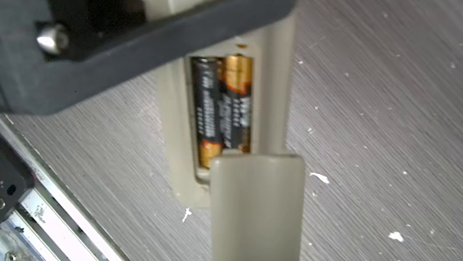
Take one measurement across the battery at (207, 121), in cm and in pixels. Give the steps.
Physical size ≈ 4.1 cm
Opposite edges: (206, 57), (208, 168)
Apparent size = sqrt((208 - 206)^2 + (168 - 57)^2) = 111 px
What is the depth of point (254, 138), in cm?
11.2
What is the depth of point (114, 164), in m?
0.28
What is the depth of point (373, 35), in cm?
23.6
